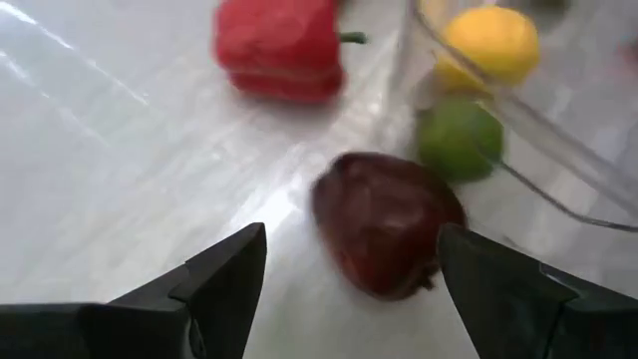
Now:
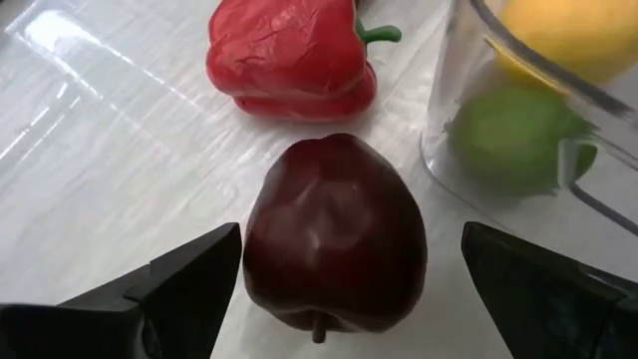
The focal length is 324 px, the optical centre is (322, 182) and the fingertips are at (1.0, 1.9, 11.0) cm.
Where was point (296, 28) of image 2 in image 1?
[293, 24]
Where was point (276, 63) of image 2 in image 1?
[276, 49]
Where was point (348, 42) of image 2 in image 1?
[330, 39]
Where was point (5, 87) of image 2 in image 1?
out of view
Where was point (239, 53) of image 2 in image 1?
[246, 38]
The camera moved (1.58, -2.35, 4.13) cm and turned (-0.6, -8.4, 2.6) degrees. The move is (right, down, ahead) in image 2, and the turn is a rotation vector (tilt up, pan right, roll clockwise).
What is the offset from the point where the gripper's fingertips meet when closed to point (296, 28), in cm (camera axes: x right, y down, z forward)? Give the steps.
Match in image 1: (293, 24)
Lens distortion: small
Without the rotation = (293, 24) rotated by (0.6, 8.4, -2.6) degrees = (333, 21)
Disparity in x = 333 - 296 = 37 px
Pixels from centre = 333 - 322 = 11 px
Depth = (focal length * move right - pixels from centre * move ahead) / disparity = (324 * 1.58 - 11 * 4.13) / 37 = (511.92 - 45.43) / 37 = 466.49 / 37 = 12.6 cm
Right of the camera = (x - centre x) * depth / focal length = (296 - 322) * 12.6 / 324 = -1.0 cm
Down from the camera = (y - centre y) * depth / focal length = (28 - 182) * 12.6 / 324 = -6.0 cm
Offset = (right, down, depth) - fingertips = (-1.0, -6.0, 12.6) - (1.0, 1.9, 11.0) = (-2.0, -7.9, 1.6) cm
Between the fingers? no
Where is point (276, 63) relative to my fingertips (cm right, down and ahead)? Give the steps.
Match in image 1: (276, 49)
Lens distortion: small
Without the rotation = (276, 49) rotated by (0.6, 8.4, -2.6) degrees = (318, 48)
Disparity in x = 318 - 276 = 42 px
Pixels from centre = 318 - 322 = -4 px
Depth = (focal length * move right - pixels from centre * move ahead) / disparity = (324 * 1.58 - (-4) * 4.13) / 42 = (511.92 - (-16.52)) / 42 = 528.44 / 42 = 12.6 cm
Right of the camera = (x - centre x) * depth / focal length = (276 - 322) * 12.6 / 324 = -1.8 cm
Down from the camera = (y - centre y) * depth / focal length = (63 - 182) * 12.6 / 324 = -4.6 cm
Offset = (right, down, depth) - fingertips = (-1.8, -4.6, 12.6) - (1.0, 1.9, 11.0) = (-2.8, -6.5, 1.6) cm
Between the fingers? no
